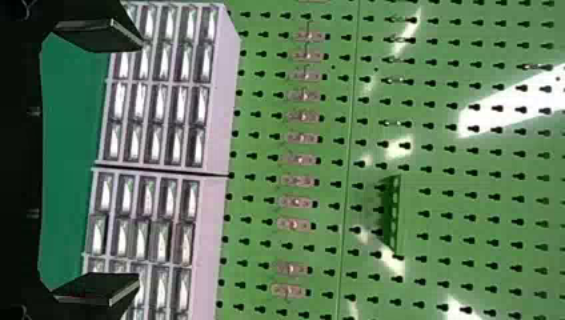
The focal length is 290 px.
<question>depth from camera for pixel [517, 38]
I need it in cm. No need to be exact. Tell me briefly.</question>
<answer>It's 65 cm away.</answer>
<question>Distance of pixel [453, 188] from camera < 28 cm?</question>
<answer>no</answer>
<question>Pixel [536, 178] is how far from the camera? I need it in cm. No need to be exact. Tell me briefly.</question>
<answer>The depth is 62 cm.</answer>
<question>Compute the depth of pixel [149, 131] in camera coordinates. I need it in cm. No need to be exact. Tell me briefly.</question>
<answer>About 55 cm.</answer>
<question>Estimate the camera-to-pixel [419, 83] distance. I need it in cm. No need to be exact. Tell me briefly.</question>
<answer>66 cm or so.</answer>
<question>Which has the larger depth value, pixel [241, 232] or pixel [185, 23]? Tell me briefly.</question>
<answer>Pixel [241, 232] lies farther out.</answer>
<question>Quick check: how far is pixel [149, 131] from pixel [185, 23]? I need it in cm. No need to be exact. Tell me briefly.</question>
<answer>Roughly 22 cm.</answer>
